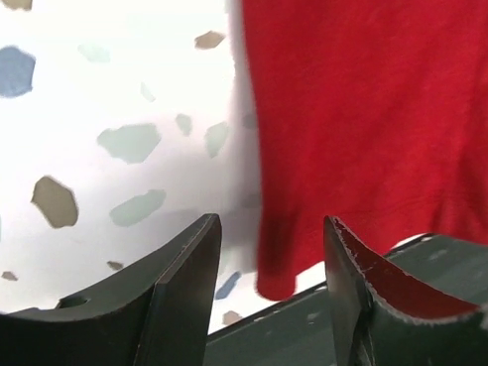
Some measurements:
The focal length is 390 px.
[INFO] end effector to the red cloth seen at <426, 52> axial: 63 mm
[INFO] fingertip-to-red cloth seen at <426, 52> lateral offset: 66 mm to the right
